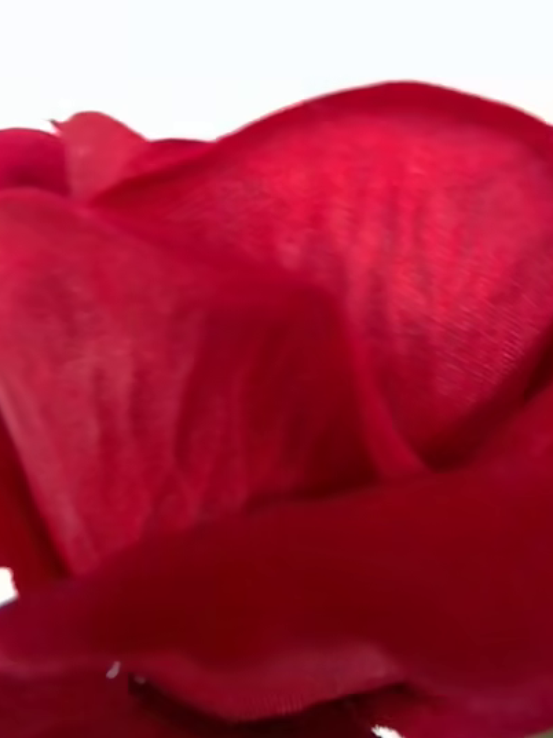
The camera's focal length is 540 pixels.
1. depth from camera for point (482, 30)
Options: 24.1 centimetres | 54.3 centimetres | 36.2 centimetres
24.1 centimetres
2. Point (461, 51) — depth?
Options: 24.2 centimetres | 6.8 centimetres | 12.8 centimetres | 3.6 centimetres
24.2 centimetres
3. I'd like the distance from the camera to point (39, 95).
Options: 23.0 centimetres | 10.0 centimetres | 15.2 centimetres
23.0 centimetres
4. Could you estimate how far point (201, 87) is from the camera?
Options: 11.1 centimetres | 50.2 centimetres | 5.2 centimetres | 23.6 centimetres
23.6 centimetres
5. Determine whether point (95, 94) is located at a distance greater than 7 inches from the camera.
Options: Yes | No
Yes
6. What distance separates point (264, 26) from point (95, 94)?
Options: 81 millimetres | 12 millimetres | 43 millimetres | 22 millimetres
81 millimetres
